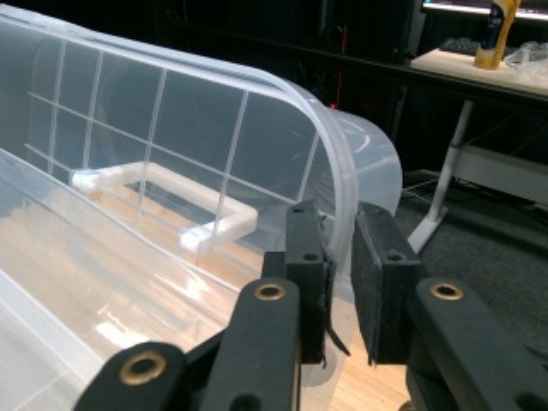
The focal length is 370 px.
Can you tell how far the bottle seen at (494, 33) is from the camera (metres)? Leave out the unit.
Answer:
0.94
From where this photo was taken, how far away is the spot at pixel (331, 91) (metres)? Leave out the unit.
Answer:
1.89
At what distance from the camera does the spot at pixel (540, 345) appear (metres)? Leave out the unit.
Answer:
1.09
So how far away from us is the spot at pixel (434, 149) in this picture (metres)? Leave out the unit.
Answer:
1.82
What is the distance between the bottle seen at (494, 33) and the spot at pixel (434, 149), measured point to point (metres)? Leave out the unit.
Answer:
0.92
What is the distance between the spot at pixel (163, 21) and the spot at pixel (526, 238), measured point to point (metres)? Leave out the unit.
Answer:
1.72
